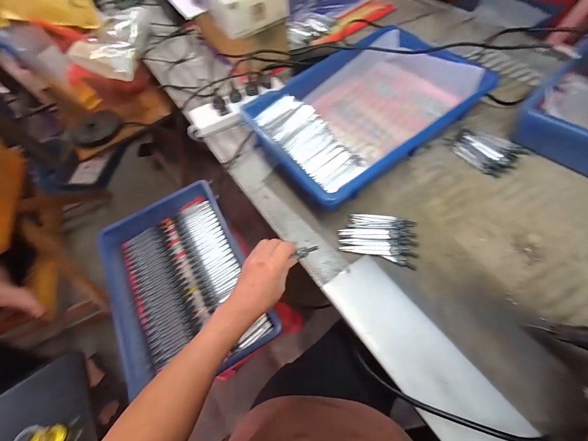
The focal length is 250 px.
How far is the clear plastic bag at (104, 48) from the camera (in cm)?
75.5
